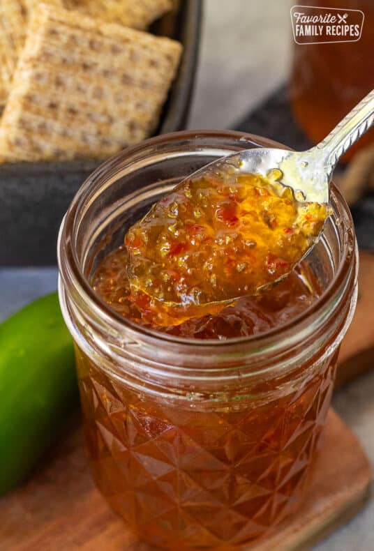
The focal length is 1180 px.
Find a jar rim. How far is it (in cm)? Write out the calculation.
Pixel: (164, 337)
Edge pixels: (61, 226), (333, 297)
Size in the image = sqrt((333 - 61)^2 + (297 - 226)^2) = 281 px
True size ≈ 6.6 cm
Distance from the camera = focal length * true size / size in the image = 1180 * 6.6 / 281 = 27.7 cm
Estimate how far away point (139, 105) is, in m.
0.398
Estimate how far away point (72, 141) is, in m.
0.395
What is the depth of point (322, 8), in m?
0.400
